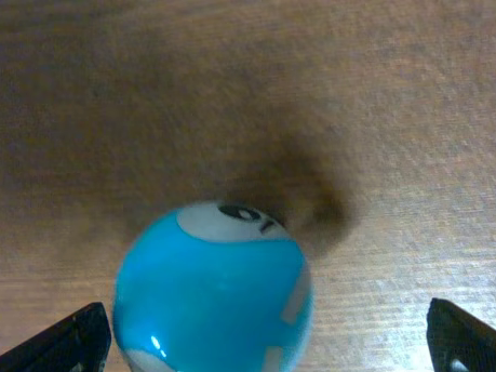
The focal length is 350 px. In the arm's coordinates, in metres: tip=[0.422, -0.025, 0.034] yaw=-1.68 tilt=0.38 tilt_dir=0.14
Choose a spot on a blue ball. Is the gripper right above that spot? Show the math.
Blue ball: pixel (212, 314)
Going straight down, the gripper lands at: (257, 322)
Gap right in the image ≈ -0.011 m
Gap up in the image ≈ 0.006 m
Image right, in the arm's axes = (cos(yaw), sin(yaw)) = (cos(-1.68), sin(-1.68)) = (-0.109, -0.994)
Image up, in the arm's axes = (-sin(yaw), cos(yaw)) = (0.994, -0.109)
Move = gap right × image right + gap up × image up = -0.011 × (-0.109, -0.994) + 0.006 × (0.994, -0.109) = (0.007, 0.010) m
Target = tip + move = (0.422, -0.025) + (0.007, 0.010) = (0.429, -0.015) m
Distance to move = √(0.007² + 0.010²) = 0.012 m
Lined up (within 0.02 m)? 0.012 < 0.02, so yes
